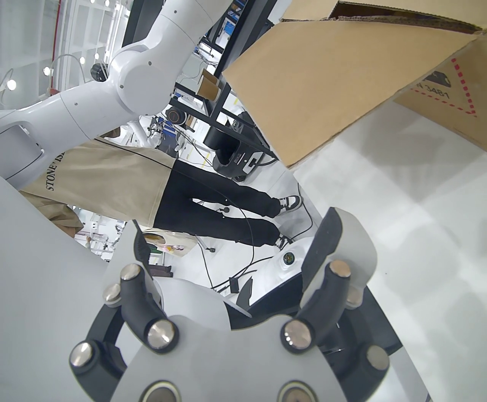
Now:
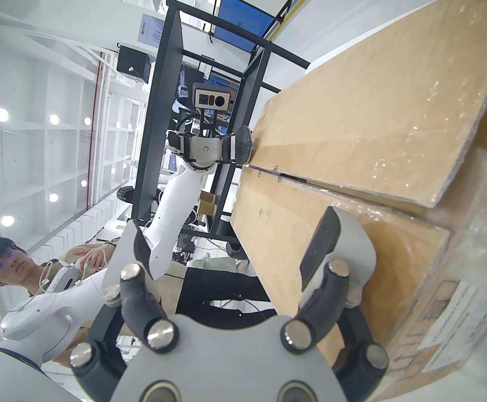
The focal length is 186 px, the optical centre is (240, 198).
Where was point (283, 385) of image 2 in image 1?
on the gripper
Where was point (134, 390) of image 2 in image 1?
on the gripper
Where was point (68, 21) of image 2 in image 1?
out of view
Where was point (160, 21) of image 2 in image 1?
out of view
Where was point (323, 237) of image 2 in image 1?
on the gripper
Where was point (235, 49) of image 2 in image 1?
out of view
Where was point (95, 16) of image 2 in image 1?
out of view
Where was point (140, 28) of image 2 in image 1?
out of view
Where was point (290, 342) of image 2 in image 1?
on the gripper
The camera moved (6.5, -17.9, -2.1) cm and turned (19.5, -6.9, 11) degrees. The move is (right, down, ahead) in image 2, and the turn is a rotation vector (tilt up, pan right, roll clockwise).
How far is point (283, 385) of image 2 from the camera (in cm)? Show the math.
Match in image 1: it moves with the camera, so can't triangulate
Depth ≈ 4.5 cm
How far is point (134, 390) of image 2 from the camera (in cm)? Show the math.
Match in image 1: it moves with the camera, so can't triangulate
Depth ≈ 4.2 cm
